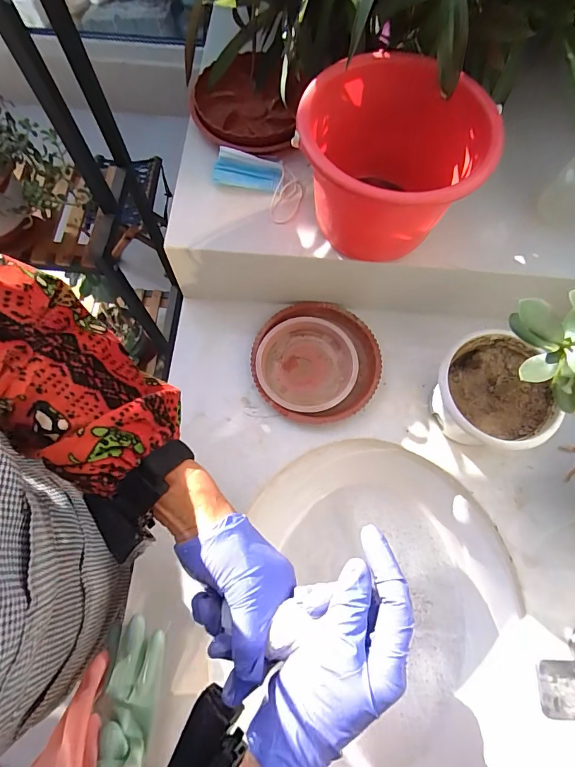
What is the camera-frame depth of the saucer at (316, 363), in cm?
56.2
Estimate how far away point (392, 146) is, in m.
0.382
